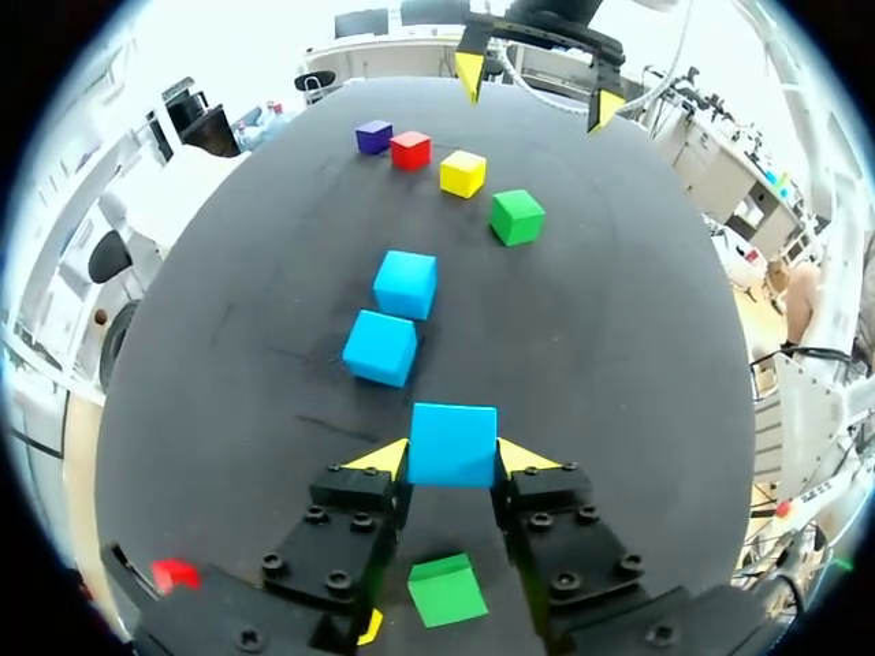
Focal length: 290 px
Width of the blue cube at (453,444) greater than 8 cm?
No
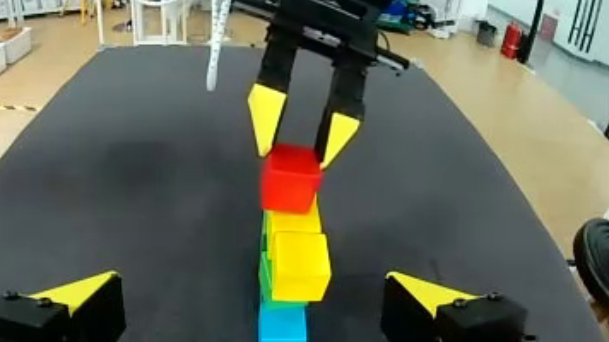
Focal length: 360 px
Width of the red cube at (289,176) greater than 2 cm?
Yes
